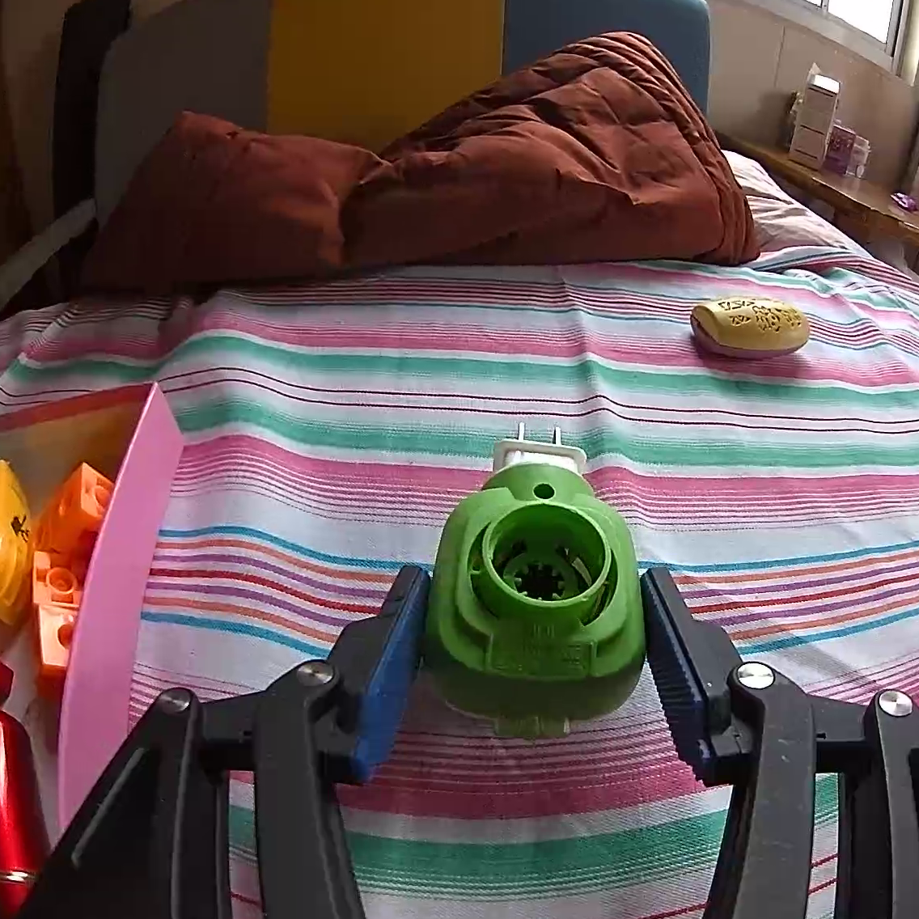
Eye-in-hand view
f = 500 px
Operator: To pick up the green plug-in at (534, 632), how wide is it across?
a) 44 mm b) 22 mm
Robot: a
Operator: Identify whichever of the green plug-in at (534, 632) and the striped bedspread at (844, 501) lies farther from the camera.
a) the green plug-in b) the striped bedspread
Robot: b
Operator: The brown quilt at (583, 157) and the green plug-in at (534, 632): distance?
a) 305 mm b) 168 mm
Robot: a
